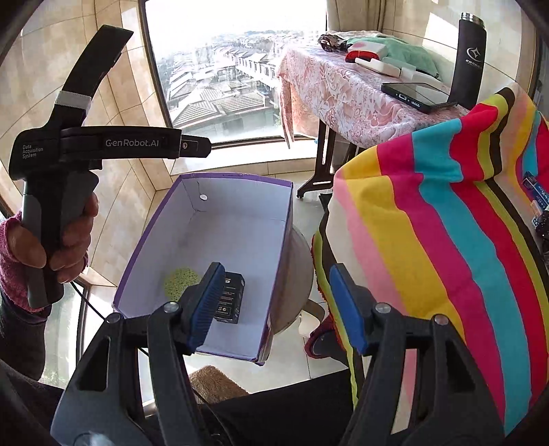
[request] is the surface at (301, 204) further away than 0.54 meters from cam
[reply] Yes
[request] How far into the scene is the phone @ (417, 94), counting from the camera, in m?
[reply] Roughly 0.190 meters from the viewpoint.
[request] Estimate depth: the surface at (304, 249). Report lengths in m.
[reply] 0.411 meters from the camera.
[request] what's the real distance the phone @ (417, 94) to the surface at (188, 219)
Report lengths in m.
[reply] Looks like 0.487 meters.
